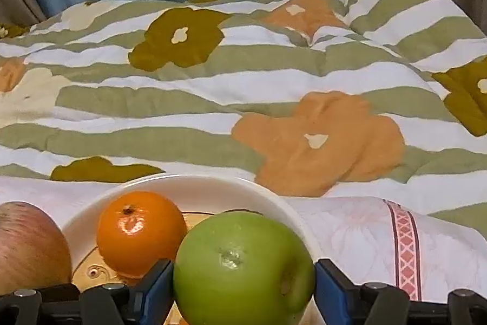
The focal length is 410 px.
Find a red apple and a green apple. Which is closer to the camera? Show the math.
Red apple: pixel (14, 247), depth ≈ 16.9 cm
Green apple: pixel (242, 279), depth ≈ 11.7 cm
Compare the depths: 11.7 < 16.9
Closer: green apple
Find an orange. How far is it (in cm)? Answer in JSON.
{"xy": [140, 227], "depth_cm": 24.6}
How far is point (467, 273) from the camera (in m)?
0.23
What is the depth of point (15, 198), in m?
0.36
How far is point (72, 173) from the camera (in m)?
0.68
